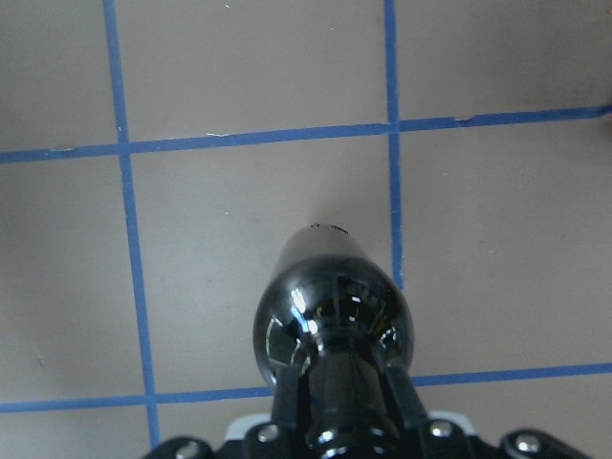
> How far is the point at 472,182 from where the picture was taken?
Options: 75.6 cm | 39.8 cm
39.8 cm
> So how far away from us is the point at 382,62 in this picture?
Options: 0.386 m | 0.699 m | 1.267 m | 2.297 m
0.386 m
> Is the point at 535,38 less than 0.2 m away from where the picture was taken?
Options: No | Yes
No
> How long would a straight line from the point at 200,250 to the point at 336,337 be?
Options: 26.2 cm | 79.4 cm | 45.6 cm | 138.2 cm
26.2 cm
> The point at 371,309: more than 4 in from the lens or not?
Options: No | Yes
Yes
